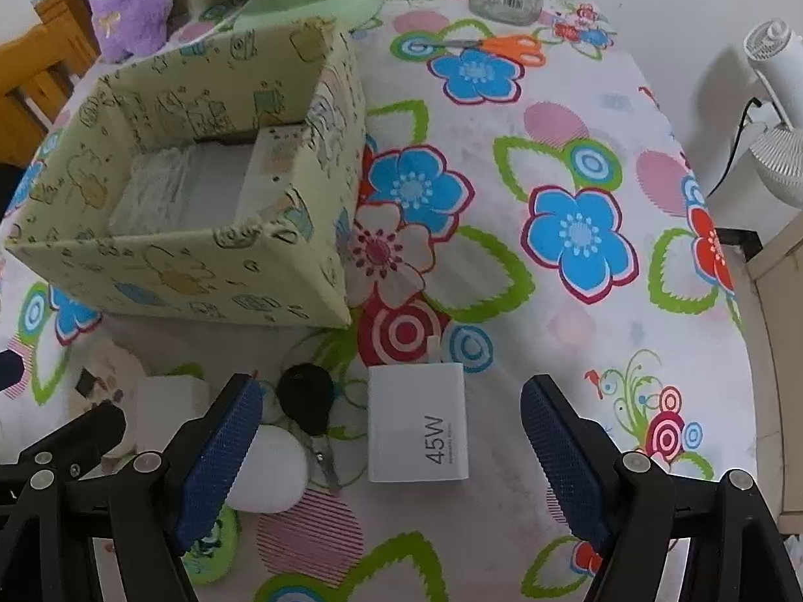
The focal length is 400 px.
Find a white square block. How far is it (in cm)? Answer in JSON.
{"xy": [417, 403], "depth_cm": 18.0}
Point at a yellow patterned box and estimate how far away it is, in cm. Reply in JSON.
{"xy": [271, 268], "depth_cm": 14.9}
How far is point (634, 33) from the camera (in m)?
0.457
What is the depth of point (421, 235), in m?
0.247
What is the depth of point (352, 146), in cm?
22.0
